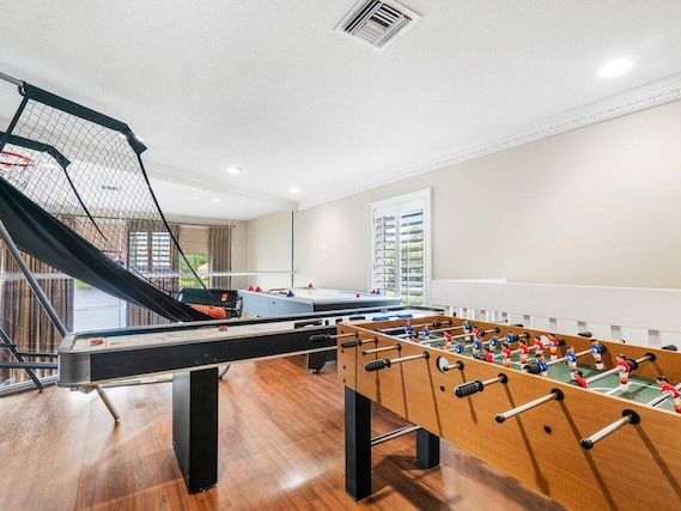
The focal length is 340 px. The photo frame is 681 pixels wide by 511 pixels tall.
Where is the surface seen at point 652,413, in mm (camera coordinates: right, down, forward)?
(657, 332, 705)

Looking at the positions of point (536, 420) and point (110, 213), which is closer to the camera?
point (536, 420)

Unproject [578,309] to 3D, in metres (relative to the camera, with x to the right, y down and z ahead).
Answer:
(1.42, 0.32, 2.01)

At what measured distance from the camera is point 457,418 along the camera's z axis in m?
1.10

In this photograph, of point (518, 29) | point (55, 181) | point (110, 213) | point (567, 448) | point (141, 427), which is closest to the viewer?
point (567, 448)

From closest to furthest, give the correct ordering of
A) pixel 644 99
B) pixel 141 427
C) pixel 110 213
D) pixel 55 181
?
pixel 644 99, pixel 141 427, pixel 55 181, pixel 110 213

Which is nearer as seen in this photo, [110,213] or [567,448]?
[567,448]

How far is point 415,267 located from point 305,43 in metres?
2.40

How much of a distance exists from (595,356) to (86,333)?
92.2 inches

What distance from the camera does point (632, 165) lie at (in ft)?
6.91

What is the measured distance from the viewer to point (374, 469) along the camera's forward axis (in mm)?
1935

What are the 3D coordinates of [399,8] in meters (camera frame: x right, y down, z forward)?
(0.26, -1.08, 1.48)

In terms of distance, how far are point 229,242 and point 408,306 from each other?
3.51 m

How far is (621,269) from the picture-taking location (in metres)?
2.16

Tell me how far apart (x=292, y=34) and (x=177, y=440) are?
7.70 feet

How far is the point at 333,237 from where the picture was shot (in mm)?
4881

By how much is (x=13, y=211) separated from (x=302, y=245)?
3836 millimetres

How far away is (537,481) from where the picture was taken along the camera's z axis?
0.89 meters

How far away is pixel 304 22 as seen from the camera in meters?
1.58

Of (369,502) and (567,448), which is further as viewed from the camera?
(369,502)

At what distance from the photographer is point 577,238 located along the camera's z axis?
7.72 ft

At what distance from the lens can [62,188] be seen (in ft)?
10.3

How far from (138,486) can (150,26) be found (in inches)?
91.6
